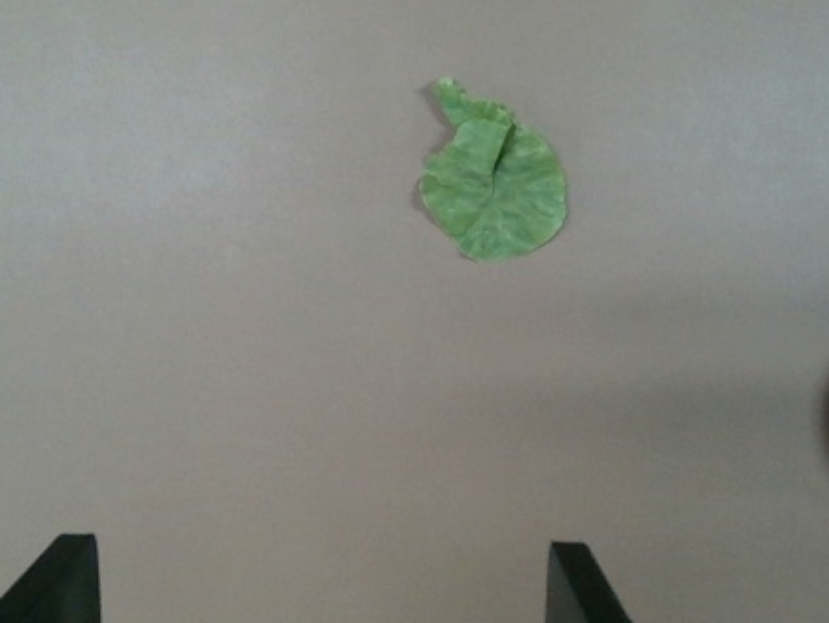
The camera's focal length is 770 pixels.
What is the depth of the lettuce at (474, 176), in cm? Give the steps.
True size ≈ 10.2 cm
Endpoints: (431, 214), (530, 129)
Size in pixels = sqrt((530 - 431)^2 + (214 - 129)^2) = 130 px
Depth = focal length * true size / size in pixels = 770 * 10.2 / 130 = 60.4 cm
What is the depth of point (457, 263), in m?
0.624
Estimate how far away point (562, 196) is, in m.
0.608
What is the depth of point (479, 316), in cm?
62.8
